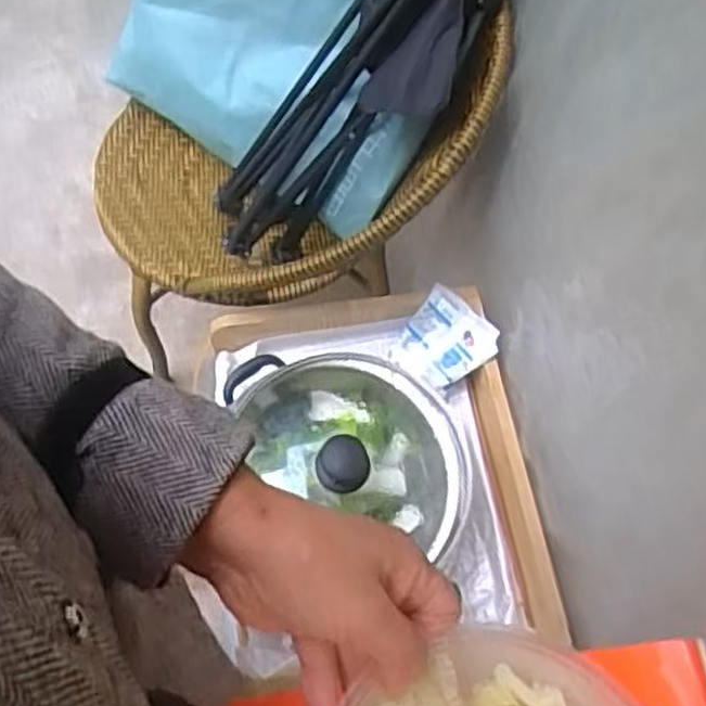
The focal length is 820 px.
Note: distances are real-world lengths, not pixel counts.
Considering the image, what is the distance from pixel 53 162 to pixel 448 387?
107.9cm

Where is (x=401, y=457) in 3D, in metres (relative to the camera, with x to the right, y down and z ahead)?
(0.057, 0.121, 1.015)

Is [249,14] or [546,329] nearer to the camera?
[546,329]

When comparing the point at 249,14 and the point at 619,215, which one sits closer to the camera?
the point at 619,215

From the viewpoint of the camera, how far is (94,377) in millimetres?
378

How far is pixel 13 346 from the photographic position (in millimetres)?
373

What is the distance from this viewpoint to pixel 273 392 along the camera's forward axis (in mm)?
1097

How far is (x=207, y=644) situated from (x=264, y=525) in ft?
0.679

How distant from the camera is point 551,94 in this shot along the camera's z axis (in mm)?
813

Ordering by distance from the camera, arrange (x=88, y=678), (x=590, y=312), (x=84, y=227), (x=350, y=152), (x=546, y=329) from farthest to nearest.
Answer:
(x=84, y=227), (x=350, y=152), (x=546, y=329), (x=590, y=312), (x=88, y=678)

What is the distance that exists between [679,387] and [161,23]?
854 millimetres

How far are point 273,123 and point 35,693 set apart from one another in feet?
3.213

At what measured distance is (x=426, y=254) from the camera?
1234 mm

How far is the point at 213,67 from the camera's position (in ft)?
3.689

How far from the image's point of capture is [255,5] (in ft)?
3.580

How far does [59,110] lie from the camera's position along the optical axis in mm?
1766

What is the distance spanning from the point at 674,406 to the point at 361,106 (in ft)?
1.637

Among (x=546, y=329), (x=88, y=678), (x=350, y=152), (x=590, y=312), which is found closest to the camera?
(x=88, y=678)

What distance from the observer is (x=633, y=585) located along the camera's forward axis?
0.788m

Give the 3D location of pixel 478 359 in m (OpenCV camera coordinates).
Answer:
(0.156, 0.005, 1.039)

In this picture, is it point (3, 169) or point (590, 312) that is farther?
point (3, 169)

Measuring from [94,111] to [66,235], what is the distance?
423 mm

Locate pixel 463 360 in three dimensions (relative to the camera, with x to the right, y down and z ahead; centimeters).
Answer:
(13.8, 0.6, 104.4)
